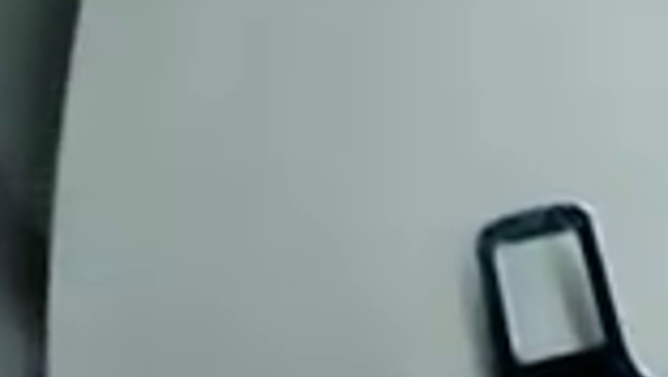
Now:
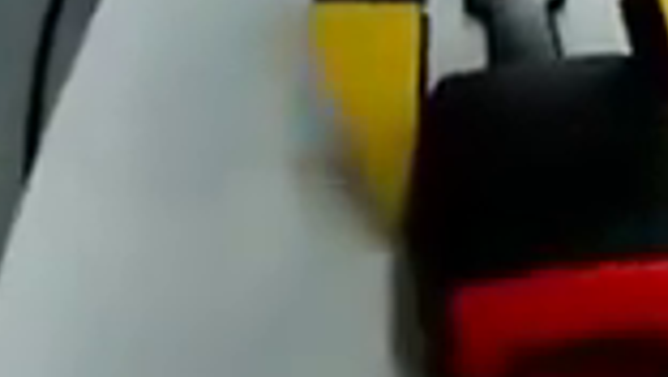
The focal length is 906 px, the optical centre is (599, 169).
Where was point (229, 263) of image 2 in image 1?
out of view
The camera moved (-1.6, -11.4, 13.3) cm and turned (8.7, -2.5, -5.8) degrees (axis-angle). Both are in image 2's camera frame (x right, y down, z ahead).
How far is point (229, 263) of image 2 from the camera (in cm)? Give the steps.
Match in image 1: out of view, so can't triangulate
Depth: about 18.1 cm
